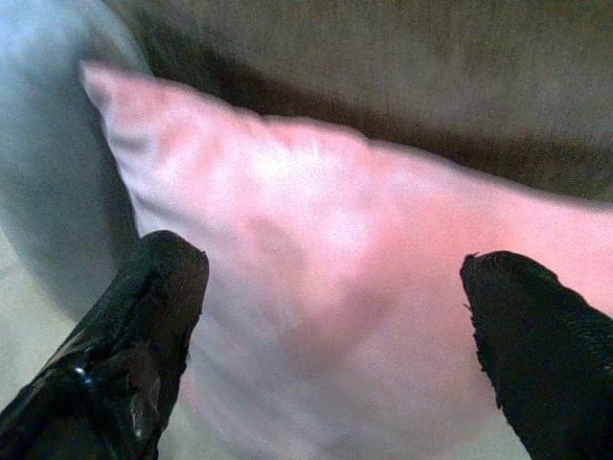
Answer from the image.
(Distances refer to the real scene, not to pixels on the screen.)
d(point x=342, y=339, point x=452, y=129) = 10.4 centimetres
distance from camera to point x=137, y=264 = 7.9 centimetres
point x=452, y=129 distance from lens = 17.3 centimetres
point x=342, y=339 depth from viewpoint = 16.5 centimetres
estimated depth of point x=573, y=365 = 6.5 centimetres
